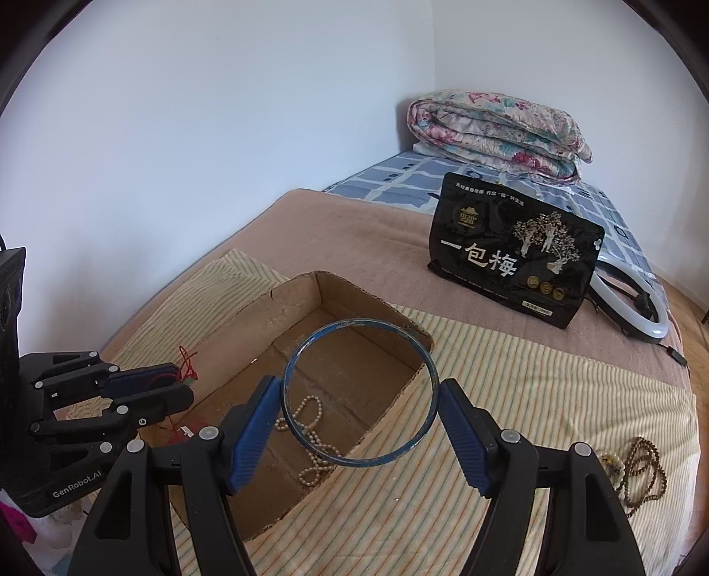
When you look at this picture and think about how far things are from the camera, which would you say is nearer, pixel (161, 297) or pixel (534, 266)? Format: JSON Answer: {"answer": "pixel (534, 266)"}
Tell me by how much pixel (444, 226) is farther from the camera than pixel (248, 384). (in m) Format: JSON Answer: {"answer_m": 0.078}
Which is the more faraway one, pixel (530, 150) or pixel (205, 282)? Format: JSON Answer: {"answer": "pixel (530, 150)"}
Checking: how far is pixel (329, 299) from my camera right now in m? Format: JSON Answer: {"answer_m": 0.322}
